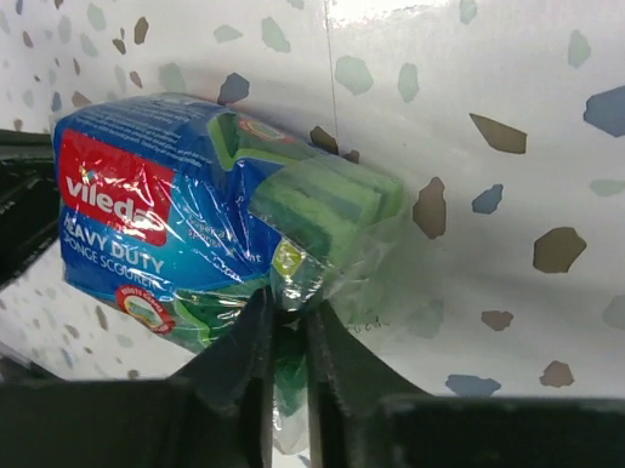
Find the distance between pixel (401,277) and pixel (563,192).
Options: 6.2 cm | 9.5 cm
6.2 cm
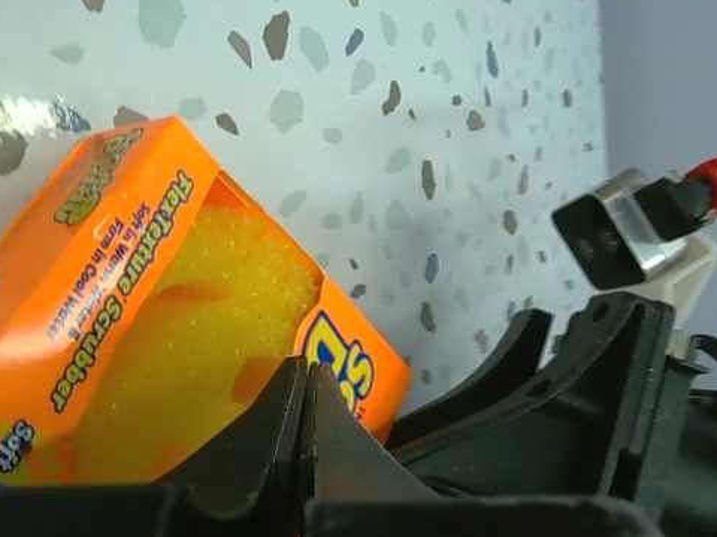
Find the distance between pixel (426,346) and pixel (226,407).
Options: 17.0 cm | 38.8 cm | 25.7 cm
17.0 cm
